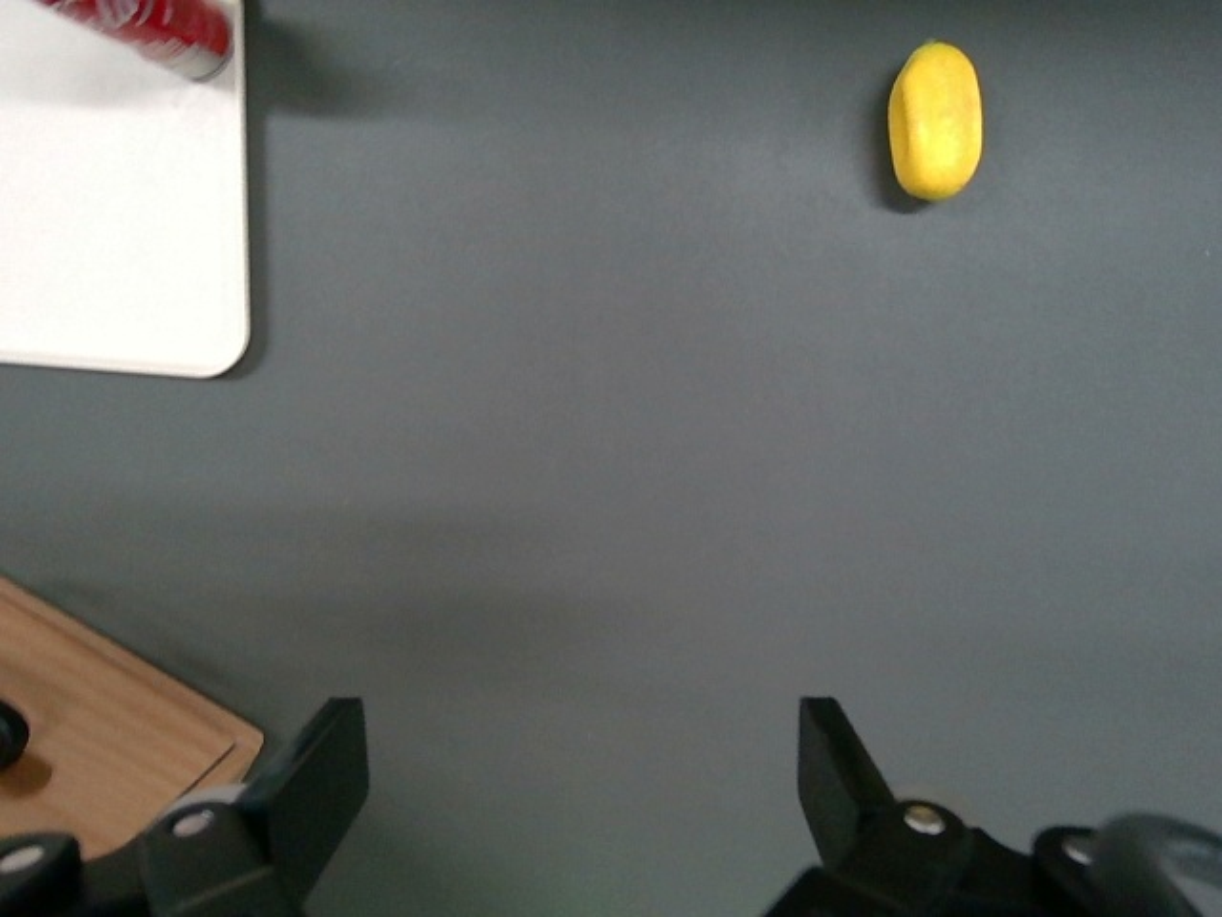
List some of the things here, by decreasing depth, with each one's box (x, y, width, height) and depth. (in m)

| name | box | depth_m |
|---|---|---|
| white tray | [0, 0, 250, 376] | 0.482 |
| wooden cutting board | [0, 579, 263, 279] | 0.464 |
| yellow mango | [888, 42, 95, 159] | 0.417 |

